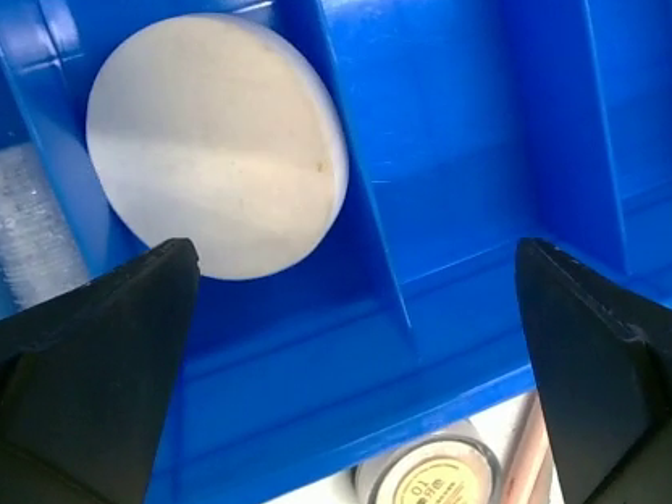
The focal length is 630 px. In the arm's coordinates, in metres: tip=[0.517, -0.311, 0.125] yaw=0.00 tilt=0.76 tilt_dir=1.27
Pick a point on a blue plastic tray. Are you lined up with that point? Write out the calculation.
Blue plastic tray: at (582, 7)
Going straight down, the gripper lands at: (310, 205)
Gap right in the picture ≈ 0.085 m
Gap up in the picture ≈ 0.062 m
Picture right, in the arm's axes = (cos(yaw), sin(yaw)) = (cos(0.00), sin(0.00)) = (1.000, 0.000)
Picture up, in the arm's axes = (-sin(yaw), cos(yaw)) = (0.000, 1.000)
Move = gap right × picture right + gap up × picture up = 0.085 × (1.000, 0.000) + 0.062 × (0.000, 1.000) = (0.085, 0.062) m
Goal = tip + move = (0.517, -0.311) + (0.085, 0.062) = (0.602, -0.249) m
Distance to move = √(0.085² + 0.062²) = 0.105 m
Lined up (within 0.02 m)? 0.105 ≥ 0.02, so no
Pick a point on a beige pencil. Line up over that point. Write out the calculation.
Beige pencil: at (530, 451)
Going straight down, the gripper lands at: (310, 205)
Gap right in the picture ≈ 0.110 m
Gap up in the picture ≈ -0.135 m
Picture right, in the arm's axes = (cos(yaw), sin(yaw)) = (cos(0.00), sin(0.00)) = (1.000, 0.000)
Picture up, in the arm's axes = (-sin(yaw), cos(yaw)) = (0.000, 1.000)
Move = gap right × picture right + gap up × picture up = 0.110 × (1.000, 0.000) + (-0.135) × (0.000, 1.000) = (0.110, -0.135) m
Goal = tip + move = (0.517, -0.311) + (0.110, -0.135) = (0.627, -0.446) m
Distance to move = √(0.110² + (-0.135)²) = 0.174 m
Lined up before the move (within 0.02 m)? 0.174 ≥ 0.02, so no
